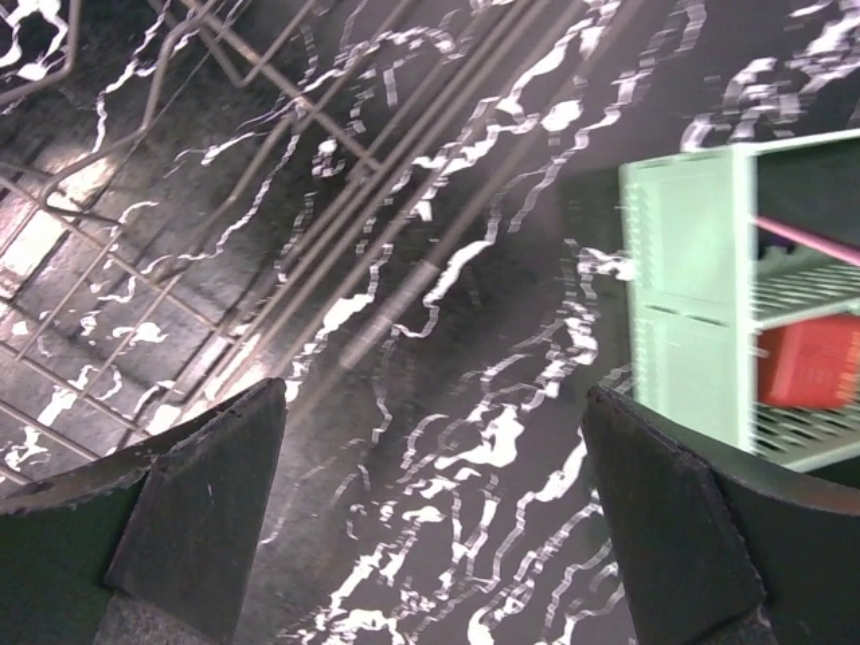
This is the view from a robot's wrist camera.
### Is the mint-green slotted organizer at (703,296) found on the right side of the jaws from the camera's view? Write 1 for yes and 0 for no.
1

### How much farther forward along the gripper's axis is the mint-green slotted organizer at (703,296) than the fingertips in centimetres?
Around 10.0 centimeters to go.

